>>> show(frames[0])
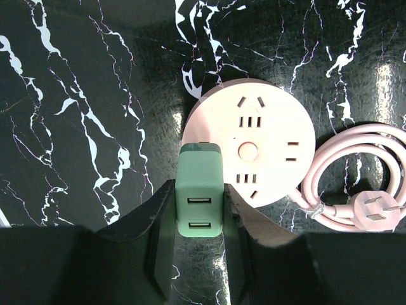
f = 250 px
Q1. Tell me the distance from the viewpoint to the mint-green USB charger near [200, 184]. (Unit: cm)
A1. 12.2 centimeters or so.

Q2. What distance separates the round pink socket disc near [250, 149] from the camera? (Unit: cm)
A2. I'd say 17.9 centimeters.

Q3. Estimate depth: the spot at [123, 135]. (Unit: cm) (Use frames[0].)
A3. Roughly 21.3 centimeters from the viewpoint.

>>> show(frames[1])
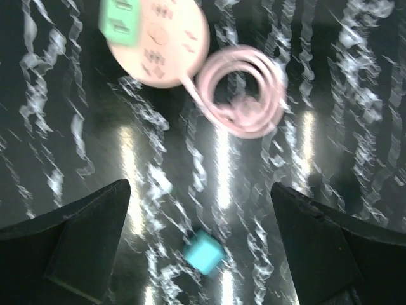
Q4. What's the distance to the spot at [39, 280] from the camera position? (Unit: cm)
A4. Roughly 6.7 centimeters from the viewpoint.

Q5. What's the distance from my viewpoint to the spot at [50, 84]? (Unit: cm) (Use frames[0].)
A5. Roughly 19.9 centimeters from the viewpoint.

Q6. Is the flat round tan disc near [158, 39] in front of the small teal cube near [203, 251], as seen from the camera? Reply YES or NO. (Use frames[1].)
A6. YES.

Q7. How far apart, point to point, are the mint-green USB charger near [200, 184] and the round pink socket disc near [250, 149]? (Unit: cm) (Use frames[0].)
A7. My estimate is 7.0 centimeters.

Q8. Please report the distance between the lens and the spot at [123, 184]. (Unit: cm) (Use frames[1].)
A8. The camera is 13.7 centimeters from the spot at [123, 184].

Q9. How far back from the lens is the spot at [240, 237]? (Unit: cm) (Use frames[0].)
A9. 6.9 centimeters or so.

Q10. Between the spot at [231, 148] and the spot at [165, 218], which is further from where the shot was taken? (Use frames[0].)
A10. The spot at [231, 148], by depth.

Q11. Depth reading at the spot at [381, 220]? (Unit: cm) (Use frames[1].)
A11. 38.7 centimeters.

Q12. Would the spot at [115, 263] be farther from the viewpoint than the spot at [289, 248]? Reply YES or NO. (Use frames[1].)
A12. YES.

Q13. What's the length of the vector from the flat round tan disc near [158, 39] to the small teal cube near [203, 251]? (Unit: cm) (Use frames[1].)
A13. Straight line: 25.8 centimeters.

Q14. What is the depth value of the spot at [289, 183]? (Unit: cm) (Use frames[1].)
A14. I'd say 34.6 centimeters.

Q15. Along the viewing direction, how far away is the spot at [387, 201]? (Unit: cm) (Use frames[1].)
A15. I'd estimate 37.9 centimeters.

